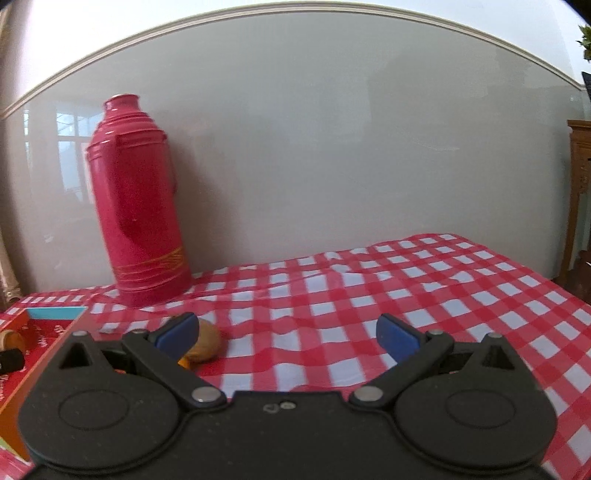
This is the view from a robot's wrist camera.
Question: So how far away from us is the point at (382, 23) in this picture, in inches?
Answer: 17.0

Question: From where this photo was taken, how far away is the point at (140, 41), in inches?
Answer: 15.9

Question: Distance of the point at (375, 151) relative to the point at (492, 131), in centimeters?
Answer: 36.3

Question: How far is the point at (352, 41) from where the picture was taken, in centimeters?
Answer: 44.7

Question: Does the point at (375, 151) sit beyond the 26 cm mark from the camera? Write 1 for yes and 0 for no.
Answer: 1

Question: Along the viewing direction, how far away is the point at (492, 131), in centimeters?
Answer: 51.8

